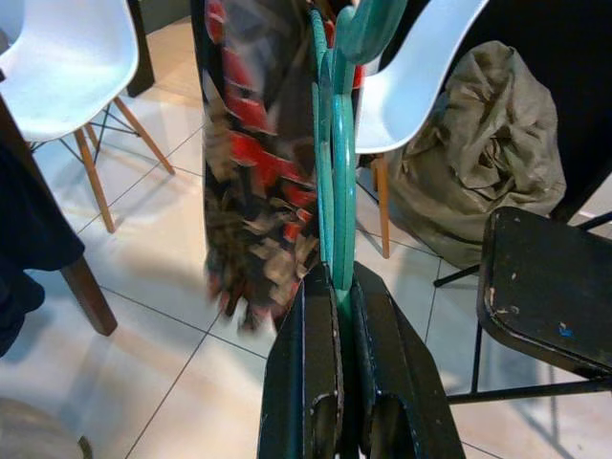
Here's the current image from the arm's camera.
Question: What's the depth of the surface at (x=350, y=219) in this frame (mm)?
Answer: 85 millimetres

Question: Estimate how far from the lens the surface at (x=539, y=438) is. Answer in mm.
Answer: 856 millimetres

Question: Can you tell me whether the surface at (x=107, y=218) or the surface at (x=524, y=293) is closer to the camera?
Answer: the surface at (x=524, y=293)

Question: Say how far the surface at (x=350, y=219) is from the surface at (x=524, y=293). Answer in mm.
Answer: 776 millimetres

